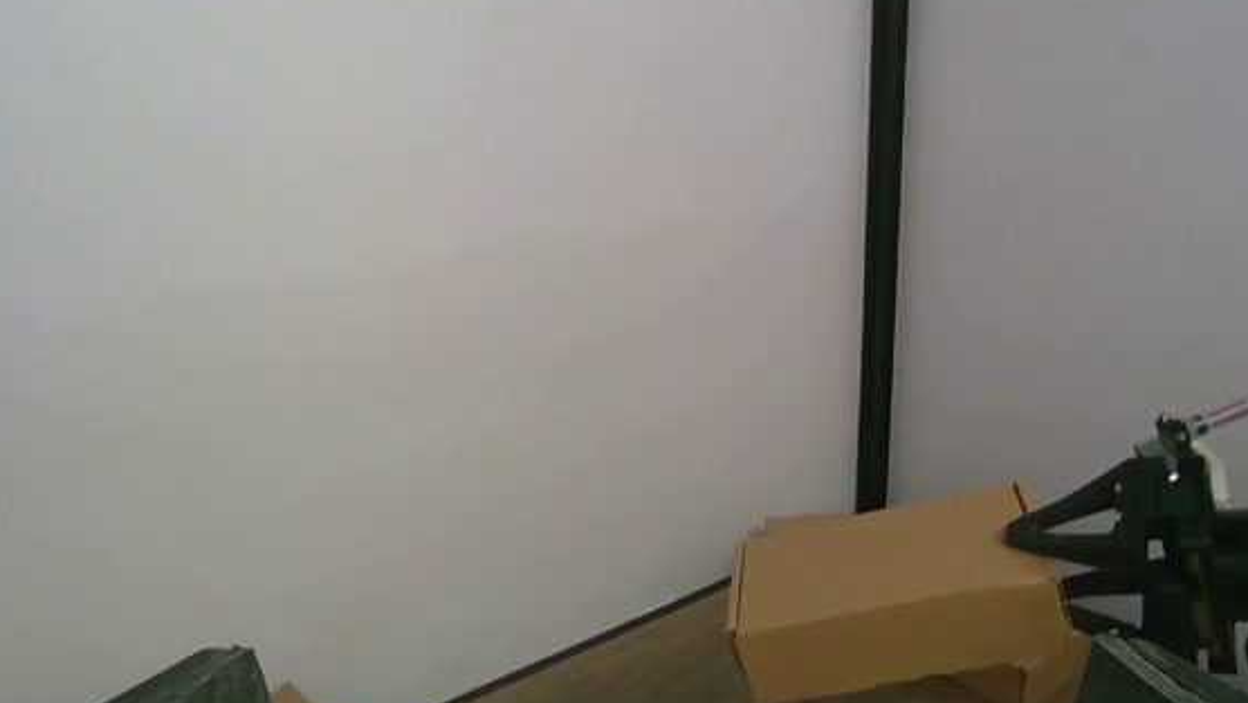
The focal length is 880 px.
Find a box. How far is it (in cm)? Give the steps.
Pixel: (896, 594)
Edge pixels: (731, 619), (1050, 568)
Size in pixels = sqrt((1050 - 731)^2 + (619 - 568)^2) = 323 px
Real size: about 17.7 cm
Depth = focal length * real size / size in pixels = 880 * 17.7 / 323 = 48.2 cm
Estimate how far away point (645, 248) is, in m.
0.856
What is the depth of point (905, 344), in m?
1.066
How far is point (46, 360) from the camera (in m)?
0.579
